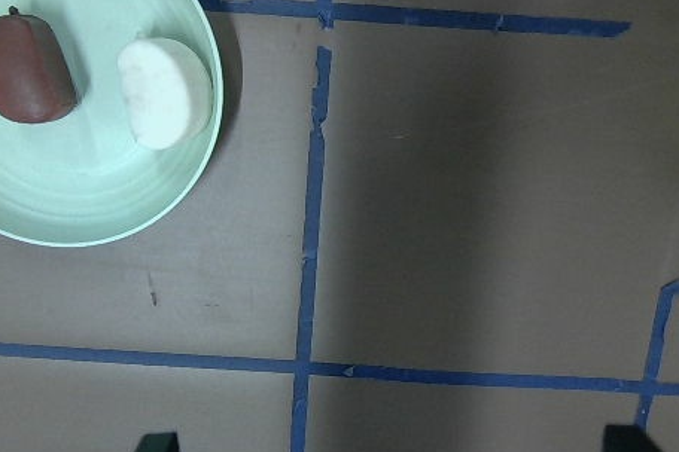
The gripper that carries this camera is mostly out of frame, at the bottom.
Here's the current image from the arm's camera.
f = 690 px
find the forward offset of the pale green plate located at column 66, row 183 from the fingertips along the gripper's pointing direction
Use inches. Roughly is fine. Roughly 11 in.
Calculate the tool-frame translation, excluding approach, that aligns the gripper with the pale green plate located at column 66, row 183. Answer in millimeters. Move 185 mm left and 37 mm up.
